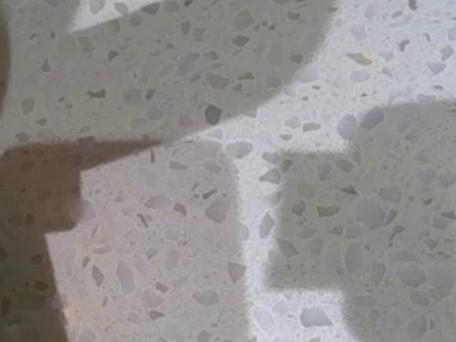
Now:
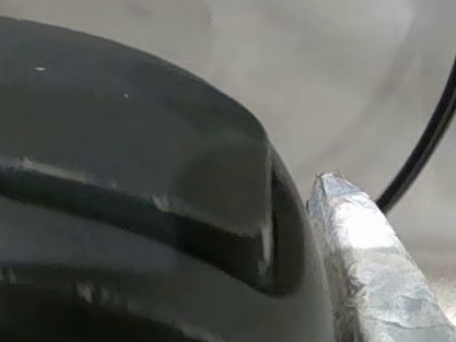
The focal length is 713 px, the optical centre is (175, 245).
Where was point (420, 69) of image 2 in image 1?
out of view
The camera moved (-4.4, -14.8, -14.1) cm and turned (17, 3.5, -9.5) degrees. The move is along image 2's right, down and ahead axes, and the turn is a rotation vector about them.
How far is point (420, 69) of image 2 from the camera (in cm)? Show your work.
Match in image 1: out of view, so can't triangulate
Estimated depth ≈ 25.1 cm
